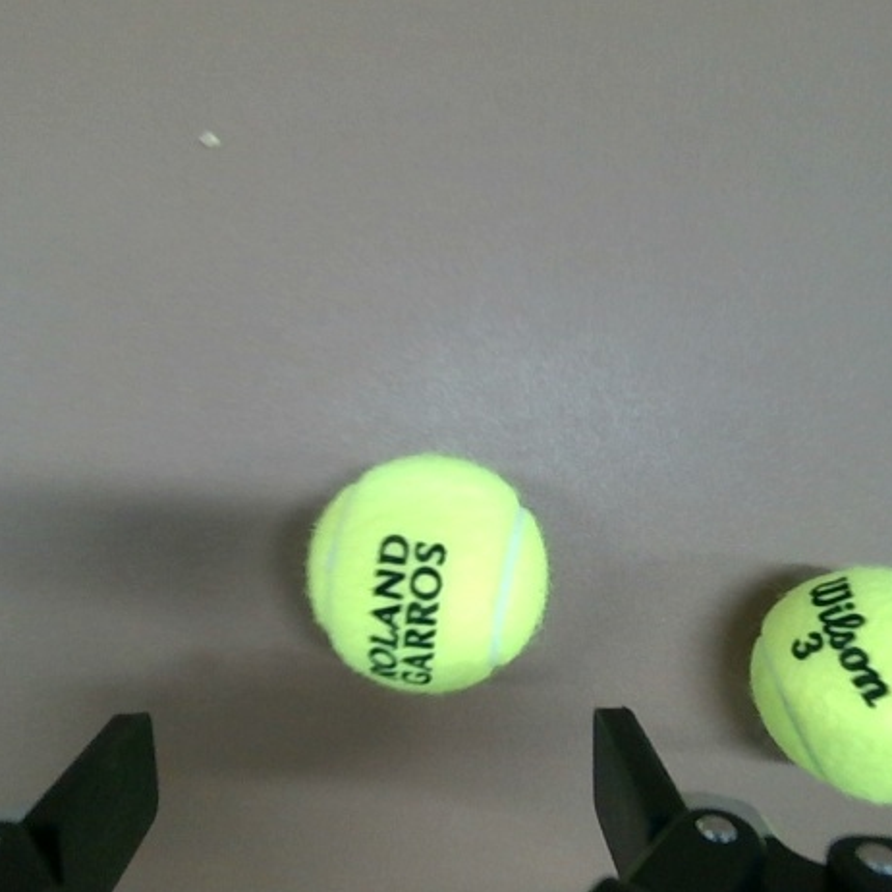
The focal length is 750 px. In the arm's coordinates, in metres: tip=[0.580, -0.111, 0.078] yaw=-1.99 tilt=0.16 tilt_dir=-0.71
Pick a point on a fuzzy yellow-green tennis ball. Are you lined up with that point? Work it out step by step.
Fuzzy yellow-green tennis ball: at (881, 680)
Where the gripper would land: (378, 686)
Offset right in the image ≈ 0.135 m
Offset up in the image ≈ 0.000 m
Image right, in the arm's axes = (cos(yaw), sin(yaw)) = (cos(-1.99), sin(-1.99)) = (-0.407, -0.913)
Image up, in the arm's axes = (-sin(yaw), cos(yaw)) = (0.913, -0.407)
Move = offset right · image right + offset up · image up = 0.135 · (-0.407, -0.913) + 0.000 · (0.913, -0.407) = (-0.055, -0.123) m
Target = tip + move = (0.580, -0.111) + (-0.055, -0.123) = (0.525, -0.234) m
Distance to move = √((-0.055)² + (-0.123)²) = 0.135 m
Lined up (within 0.02 m)? 0.135 ≥ 0.02, so no
